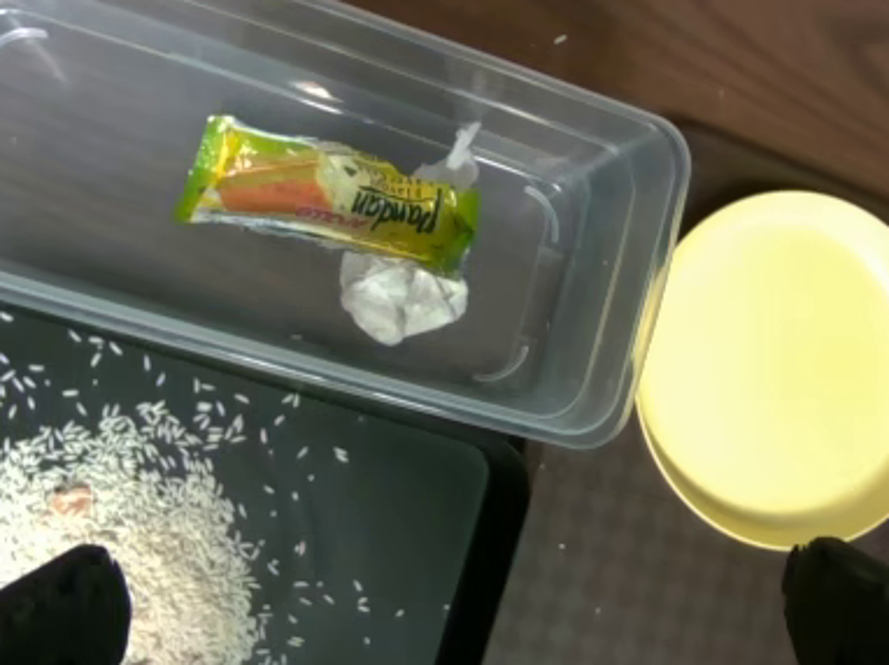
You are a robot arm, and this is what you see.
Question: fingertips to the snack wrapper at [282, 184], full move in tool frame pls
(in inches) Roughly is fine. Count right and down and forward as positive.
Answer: [-3, 1, 10]

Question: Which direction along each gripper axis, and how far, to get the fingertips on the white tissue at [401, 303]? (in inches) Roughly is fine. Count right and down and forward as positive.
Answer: [-1, 3, 10]

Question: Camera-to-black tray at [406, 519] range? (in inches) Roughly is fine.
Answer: 15

